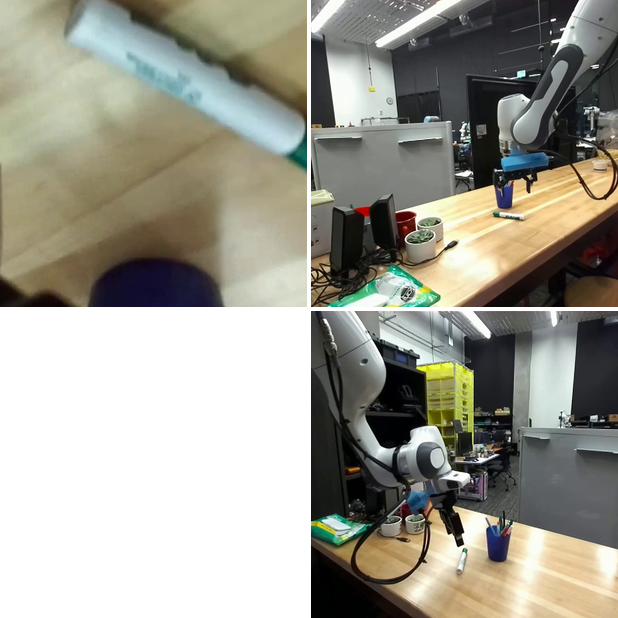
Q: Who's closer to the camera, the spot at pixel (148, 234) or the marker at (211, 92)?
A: marker at (211, 92)
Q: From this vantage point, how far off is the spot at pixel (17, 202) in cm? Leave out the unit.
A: 29.1
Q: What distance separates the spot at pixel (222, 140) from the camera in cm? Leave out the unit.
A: 27.4
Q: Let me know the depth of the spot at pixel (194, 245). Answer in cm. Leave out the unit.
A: 30.8
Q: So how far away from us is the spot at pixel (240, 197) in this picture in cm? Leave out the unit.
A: 29.2
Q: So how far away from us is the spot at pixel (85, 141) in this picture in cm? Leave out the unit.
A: 27.3
